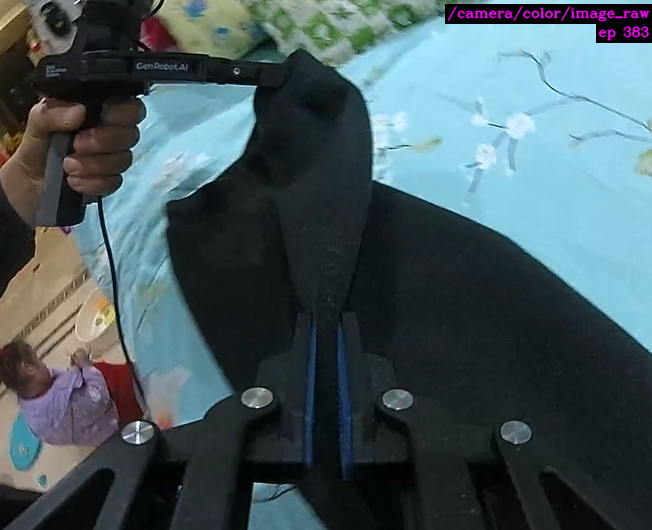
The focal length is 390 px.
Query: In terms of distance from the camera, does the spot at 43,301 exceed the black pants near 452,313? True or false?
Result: True.
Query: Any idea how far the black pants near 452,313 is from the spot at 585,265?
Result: distance from the black pants near 452,313 to the spot at 585,265 is roughly 8.1 cm
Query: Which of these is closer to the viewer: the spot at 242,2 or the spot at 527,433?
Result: Depth-wise, of the spot at 242,2 and the spot at 527,433, the nearer is the spot at 527,433.
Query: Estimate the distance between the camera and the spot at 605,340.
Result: Along the camera's viewing axis, the spot at 605,340 is 13.3 cm out.
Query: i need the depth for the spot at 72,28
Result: The distance between the lens and the spot at 72,28 is 188.7 cm.
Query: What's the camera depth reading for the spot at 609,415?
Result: The distance between the lens and the spot at 609,415 is 11.5 cm.
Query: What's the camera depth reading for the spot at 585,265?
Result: The spot at 585,265 appears at a camera distance of 17.2 cm.
